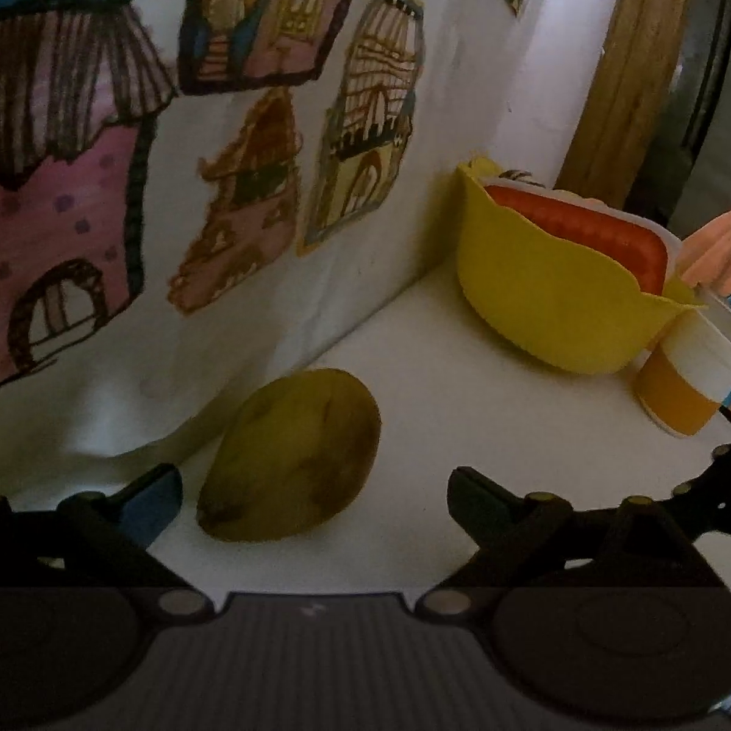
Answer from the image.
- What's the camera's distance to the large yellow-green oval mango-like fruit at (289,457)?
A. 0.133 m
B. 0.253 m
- A.
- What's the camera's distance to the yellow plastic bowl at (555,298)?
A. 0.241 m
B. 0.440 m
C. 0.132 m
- A.
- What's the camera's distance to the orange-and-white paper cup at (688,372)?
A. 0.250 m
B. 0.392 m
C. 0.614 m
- A.
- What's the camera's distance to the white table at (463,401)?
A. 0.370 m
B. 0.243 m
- B.
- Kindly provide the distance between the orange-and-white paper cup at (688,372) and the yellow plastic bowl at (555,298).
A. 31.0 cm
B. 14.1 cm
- B.
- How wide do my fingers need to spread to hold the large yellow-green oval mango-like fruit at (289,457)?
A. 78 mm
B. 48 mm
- B.
